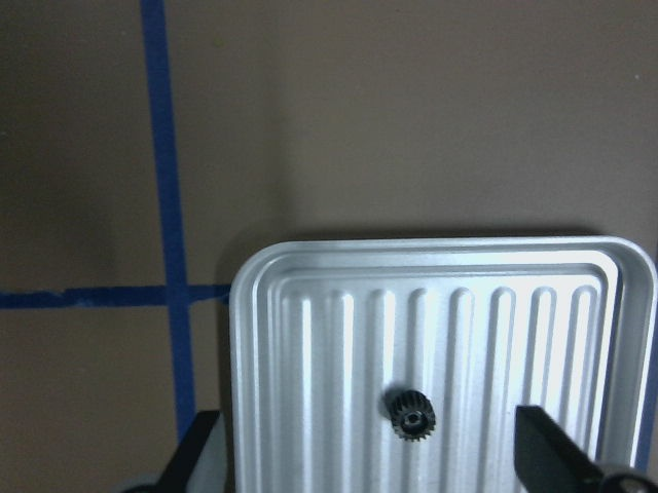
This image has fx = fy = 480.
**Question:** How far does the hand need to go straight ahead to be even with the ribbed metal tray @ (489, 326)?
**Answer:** ~0.077 m

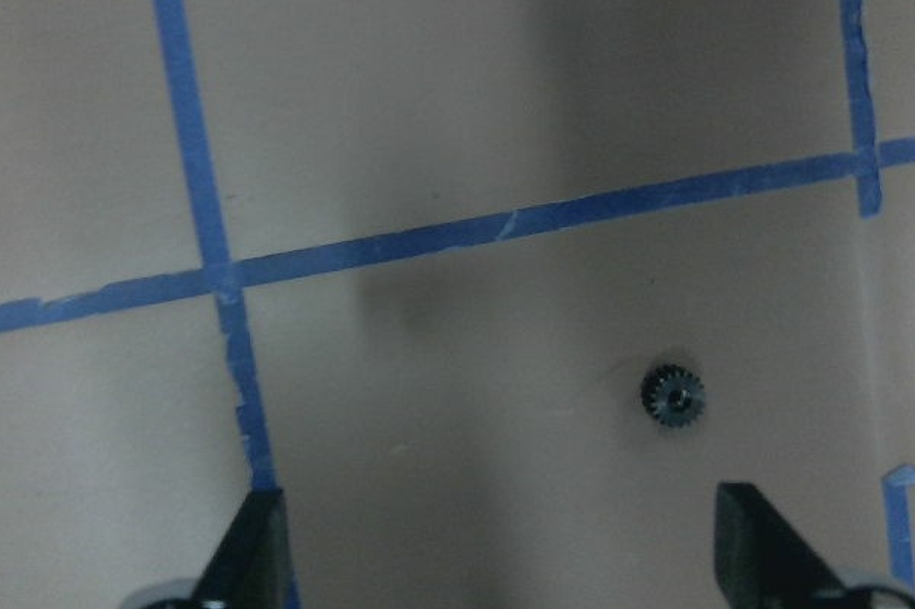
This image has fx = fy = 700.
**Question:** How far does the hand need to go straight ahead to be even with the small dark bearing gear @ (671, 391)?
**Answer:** ~0.105 m

